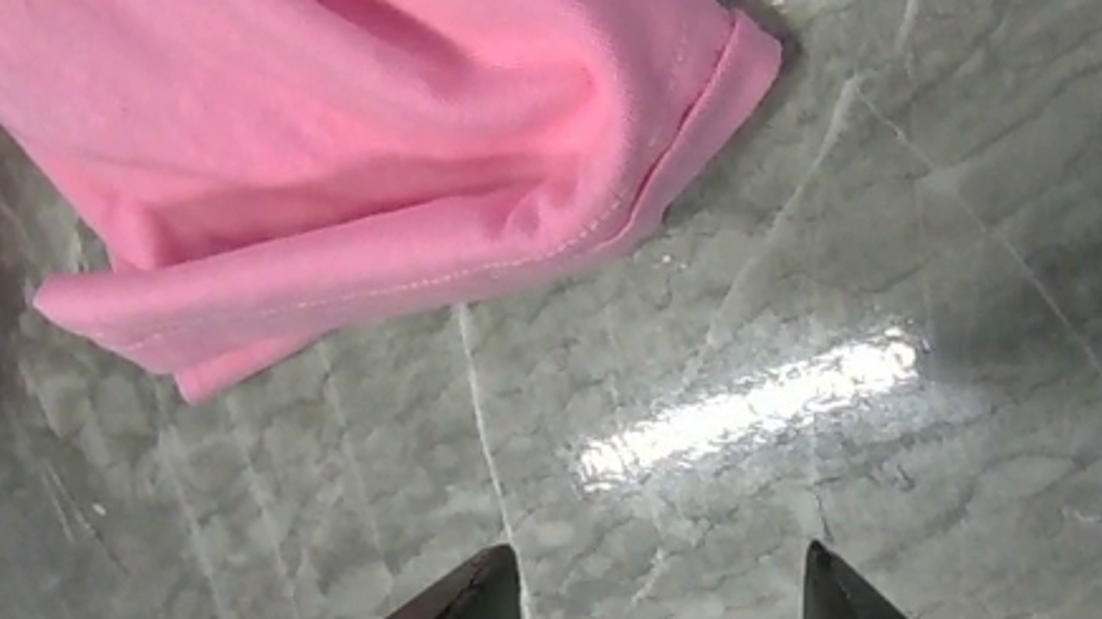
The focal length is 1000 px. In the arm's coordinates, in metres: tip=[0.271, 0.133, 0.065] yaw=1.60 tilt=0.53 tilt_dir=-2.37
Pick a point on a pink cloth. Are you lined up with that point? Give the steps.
Pink cloth: at (337, 87)
Spot straight below the gripper: (773, 421)
Gap right in the picture ≈ -0.066 m
Gap up in the picture ≈ 0.064 m
Picture right, in the arm's axes = (cos(yaw), sin(yaw)) = (cos(1.60), sin(1.60)) = (-0.029, 1.000)
Picture up, in the arm's axes = (-sin(yaw), cos(yaw)) = (-1.000, -0.029)
Move = gap right · picture right + gap up · picture up = -0.066 · (-0.029, 1.000) + 0.064 · (-1.000, -0.029) = (-0.062, -0.068) m
New position = tip + move = (0.271, 0.133) + (-0.062, -0.068) = (0.209, 0.065) m
Distance to move = √((-0.062)² + (-0.068)²) = 0.092 m
Lined up (within 0.02 m)? 0.092 ≥ 0.02, so no
